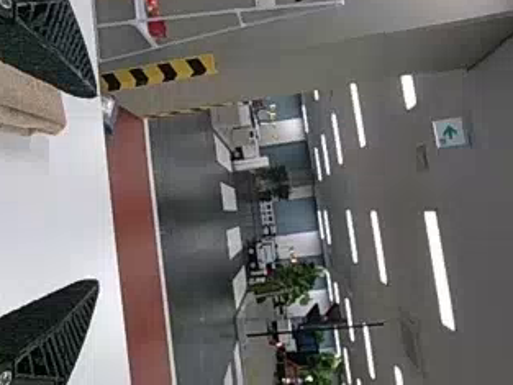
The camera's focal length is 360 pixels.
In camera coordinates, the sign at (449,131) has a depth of 2.9 metres.
